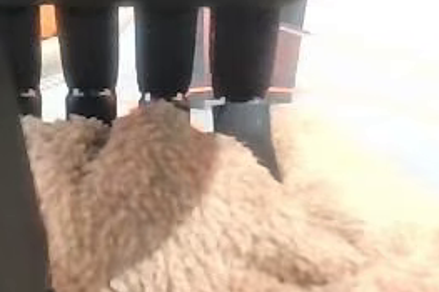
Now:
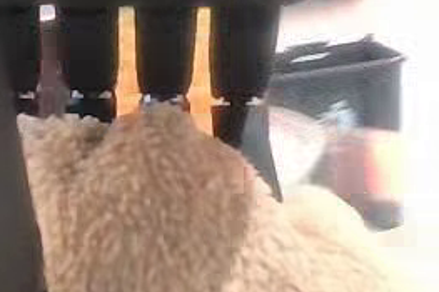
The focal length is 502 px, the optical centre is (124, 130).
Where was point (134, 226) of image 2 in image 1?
moved
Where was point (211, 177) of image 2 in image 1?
moved
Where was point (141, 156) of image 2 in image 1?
moved
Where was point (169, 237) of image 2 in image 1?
moved
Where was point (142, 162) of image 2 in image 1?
moved
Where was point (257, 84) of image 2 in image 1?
on the gripper
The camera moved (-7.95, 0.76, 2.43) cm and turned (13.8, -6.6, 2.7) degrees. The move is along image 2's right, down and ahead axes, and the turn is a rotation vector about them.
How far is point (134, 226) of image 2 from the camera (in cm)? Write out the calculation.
Match in image 1: it moved, so can't triangulate
Depth ≈ 7.7 cm
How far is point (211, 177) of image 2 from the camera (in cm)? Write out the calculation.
Match in image 1: it moved, so can't triangulate
Depth ≈ 8.0 cm
